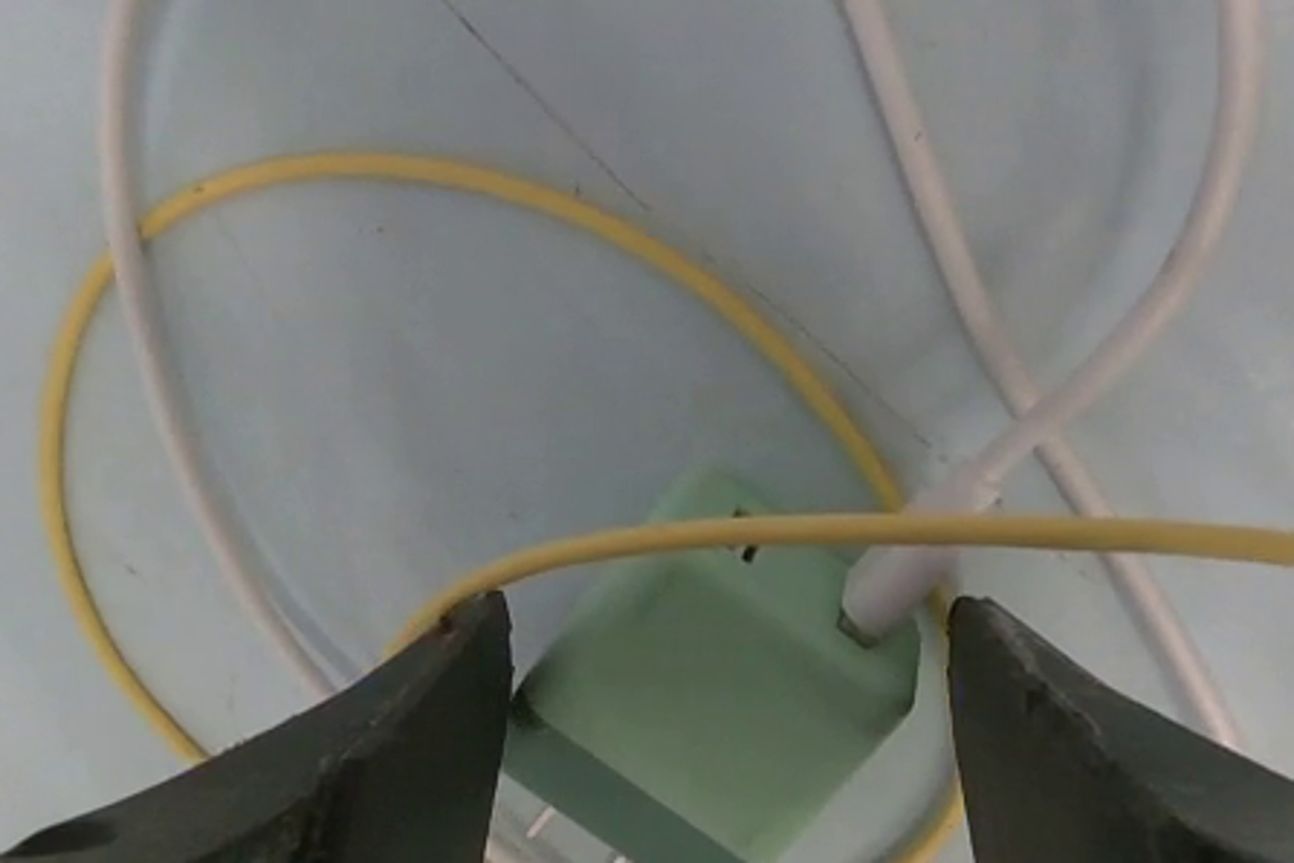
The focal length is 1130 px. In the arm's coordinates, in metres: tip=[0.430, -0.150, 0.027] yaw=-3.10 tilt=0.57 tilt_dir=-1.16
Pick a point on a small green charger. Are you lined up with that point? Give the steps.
Small green charger: pixel (704, 705)
Going straight down, the gripper lands at: (728, 624)
Offset right in the image ≈ 0.001 m
Offset up in the image ≈ -0.005 m
Image right, in the arm's axes = (cos(yaw), sin(yaw)) = (cos(-3.10), sin(-3.10)) = (-0.999, -0.042)
Image up, in the arm's axes = (-sin(yaw), cos(yaw)) = (0.042, -0.999)
Move = offset right * image right + offset up * image up = 0.001 * (-0.999, -0.042) + (-0.005) * (0.042, -0.999) = (-0.001, 0.005) m
Target = tip + move = (0.430, -0.150) + (-0.001, 0.005) = (0.429, -0.145) m
Length of the move = sqrt((-0.001)^2 + 0.005^2) = 0.005 m
Lined up (within 0.02 m)? 0.005 < 0.02, so yes
